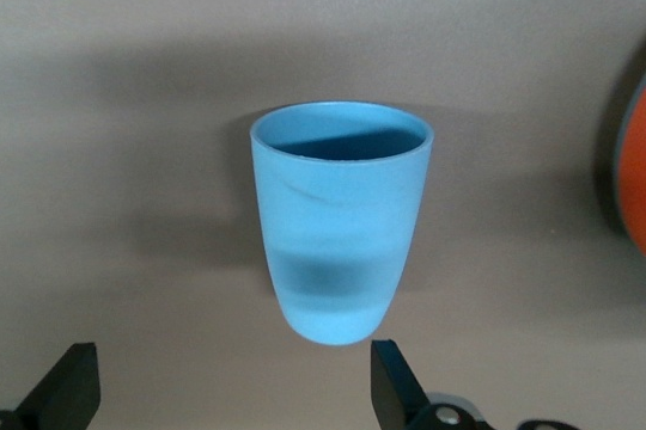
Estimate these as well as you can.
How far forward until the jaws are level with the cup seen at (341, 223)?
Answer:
2.8 centimeters
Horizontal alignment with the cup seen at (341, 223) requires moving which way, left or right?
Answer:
right
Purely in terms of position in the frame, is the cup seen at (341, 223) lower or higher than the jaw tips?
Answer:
higher
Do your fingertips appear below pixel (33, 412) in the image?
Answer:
no
